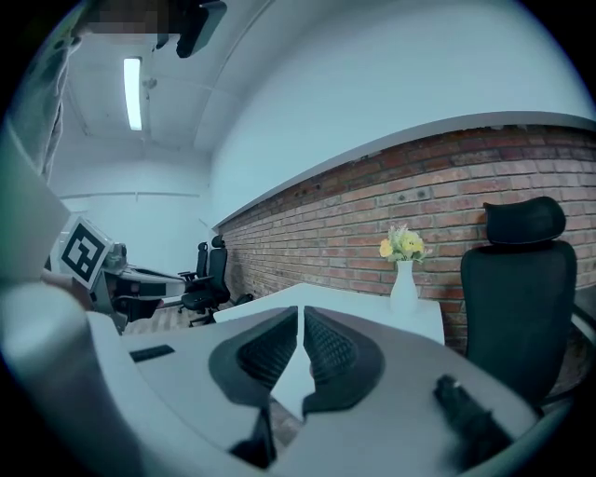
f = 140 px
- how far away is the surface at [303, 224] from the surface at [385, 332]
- My estimate is 91.0 cm.
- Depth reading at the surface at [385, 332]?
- Roughly 6.6 cm from the viewpoint.
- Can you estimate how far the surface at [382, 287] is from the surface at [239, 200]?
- Around 145.4 cm.
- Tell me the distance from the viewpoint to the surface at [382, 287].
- Its depth is about 60.7 cm.
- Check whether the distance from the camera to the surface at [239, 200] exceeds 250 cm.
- No.
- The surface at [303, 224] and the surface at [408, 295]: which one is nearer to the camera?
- That would be the surface at [408, 295].
